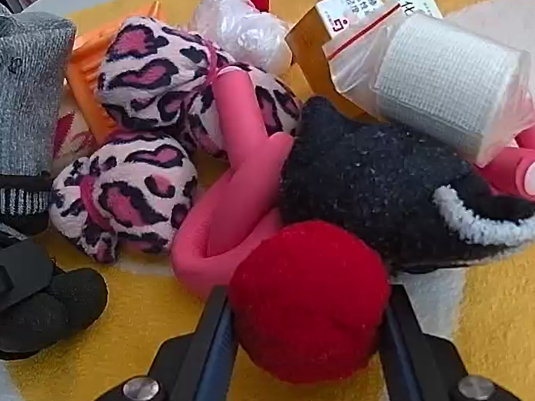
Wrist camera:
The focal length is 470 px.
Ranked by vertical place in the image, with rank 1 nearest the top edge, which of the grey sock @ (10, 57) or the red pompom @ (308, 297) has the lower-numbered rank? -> the grey sock
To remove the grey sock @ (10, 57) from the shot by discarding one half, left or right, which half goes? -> left
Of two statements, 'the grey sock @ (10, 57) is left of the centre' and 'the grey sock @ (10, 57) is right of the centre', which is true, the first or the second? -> the first
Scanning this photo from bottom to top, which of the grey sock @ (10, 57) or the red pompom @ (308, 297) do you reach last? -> the grey sock
